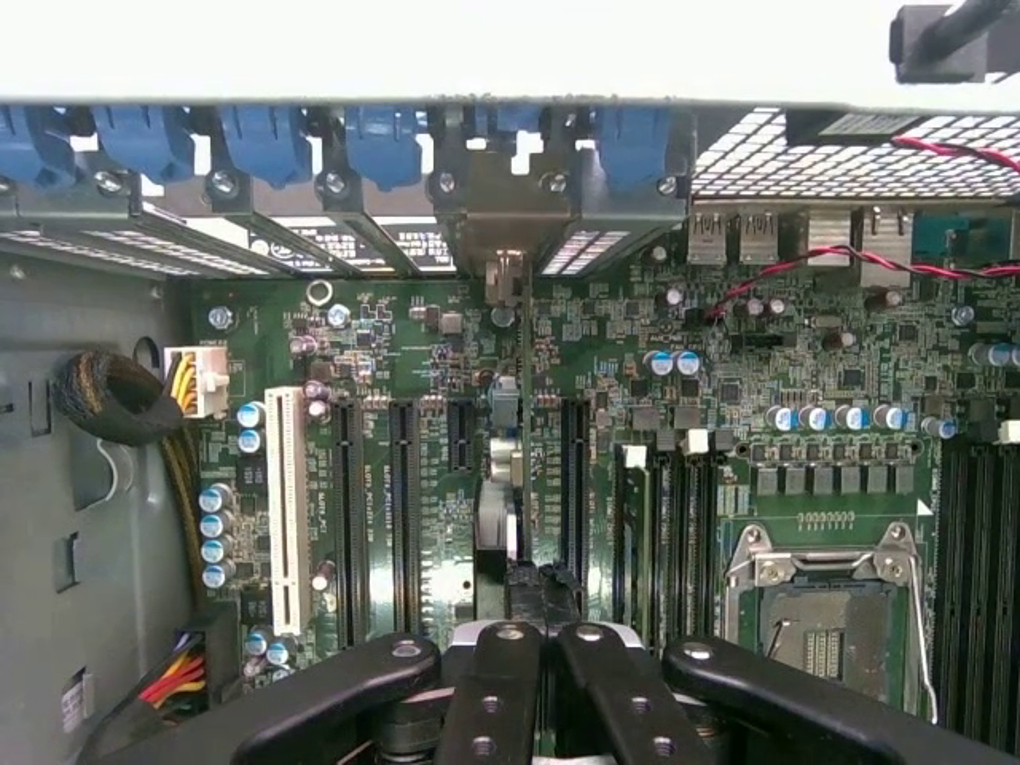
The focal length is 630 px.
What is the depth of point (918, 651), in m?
0.24
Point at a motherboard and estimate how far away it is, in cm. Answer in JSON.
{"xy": [724, 466], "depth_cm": 23.1}
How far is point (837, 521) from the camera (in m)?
0.23
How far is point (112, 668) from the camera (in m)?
0.18
